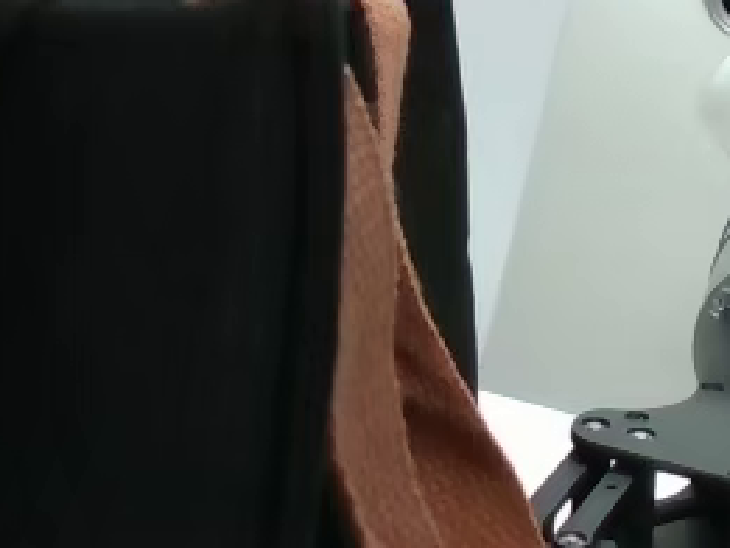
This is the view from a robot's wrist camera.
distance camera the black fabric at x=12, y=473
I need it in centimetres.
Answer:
17.8 centimetres
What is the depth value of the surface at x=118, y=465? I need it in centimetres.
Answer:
17.6 centimetres
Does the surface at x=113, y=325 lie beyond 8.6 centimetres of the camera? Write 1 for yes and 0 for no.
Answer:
1
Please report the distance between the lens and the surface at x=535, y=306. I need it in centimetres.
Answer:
183.6 centimetres
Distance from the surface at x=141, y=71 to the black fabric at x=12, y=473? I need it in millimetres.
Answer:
43 millimetres
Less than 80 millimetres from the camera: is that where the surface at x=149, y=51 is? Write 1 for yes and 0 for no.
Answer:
0
